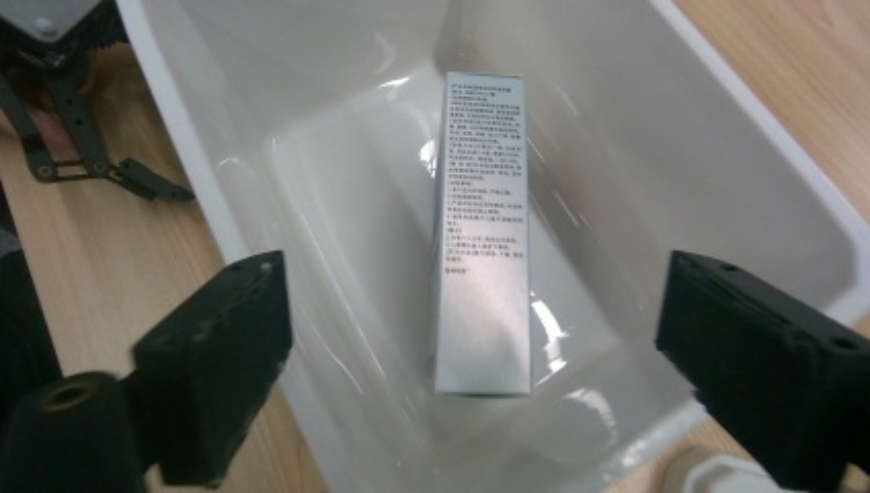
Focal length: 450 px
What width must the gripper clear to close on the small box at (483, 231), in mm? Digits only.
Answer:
33
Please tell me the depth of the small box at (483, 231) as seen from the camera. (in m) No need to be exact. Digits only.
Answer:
0.17
